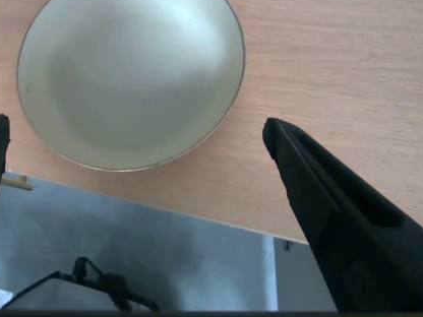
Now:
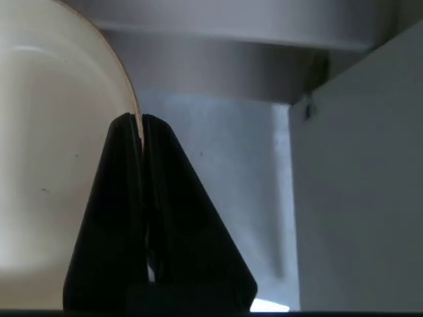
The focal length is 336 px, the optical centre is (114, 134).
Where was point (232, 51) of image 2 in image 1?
hidden
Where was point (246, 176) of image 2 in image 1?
[242, 281]
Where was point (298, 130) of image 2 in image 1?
[284, 257]
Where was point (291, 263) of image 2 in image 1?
out of view
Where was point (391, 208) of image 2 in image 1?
out of view
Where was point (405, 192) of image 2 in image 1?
out of view
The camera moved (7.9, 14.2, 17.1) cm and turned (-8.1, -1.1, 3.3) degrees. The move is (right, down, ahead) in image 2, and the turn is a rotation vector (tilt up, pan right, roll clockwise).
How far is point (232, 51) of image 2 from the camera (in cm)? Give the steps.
Same point in image 1: hidden, so can't triangulate
Depth by eye ≈ 62.7 cm
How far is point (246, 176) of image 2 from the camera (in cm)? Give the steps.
Same point in image 1: (242, 281)
Lens distortion: small
With the camera's turn undone = (242, 281) rotated by (8.1, 1.1, -3.3) degrees = (250, 221)
Disparity in y = 221 - 176 = 45 px
Pixels from centre = 221 - 134 = 87 px
Depth = (focal length * move down - pixels from centre * move ahead) / disparity = (336 * 14.2 - 87 * 17.1) / 45 = (4771.2 - 1487.7) / 45 = 3283.5 / 45 = 73.0 cm
